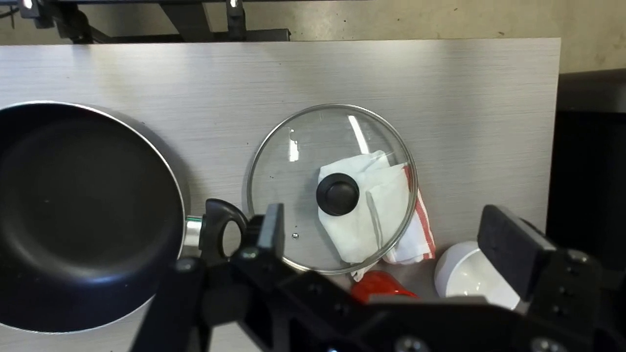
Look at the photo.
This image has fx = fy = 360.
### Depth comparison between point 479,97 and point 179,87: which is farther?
Point 479,97.

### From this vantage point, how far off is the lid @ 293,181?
51.8cm.

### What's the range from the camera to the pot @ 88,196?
46.8cm.

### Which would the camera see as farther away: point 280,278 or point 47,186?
Point 47,186.

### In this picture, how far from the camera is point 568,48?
152.3cm.

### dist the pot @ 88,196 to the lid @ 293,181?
27.0cm.

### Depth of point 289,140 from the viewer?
50.7cm.

